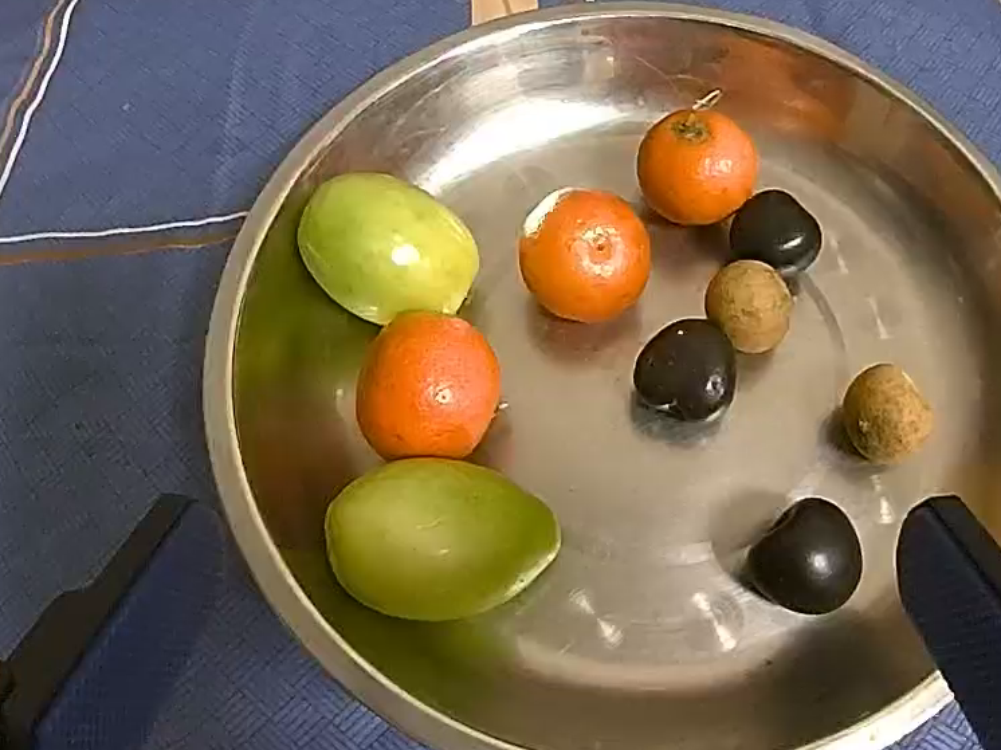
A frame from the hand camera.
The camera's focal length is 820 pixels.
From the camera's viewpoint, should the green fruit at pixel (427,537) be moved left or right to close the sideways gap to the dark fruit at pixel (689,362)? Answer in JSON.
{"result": "right"}

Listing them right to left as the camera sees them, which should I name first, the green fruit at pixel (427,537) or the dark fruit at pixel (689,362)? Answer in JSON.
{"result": "the dark fruit"}

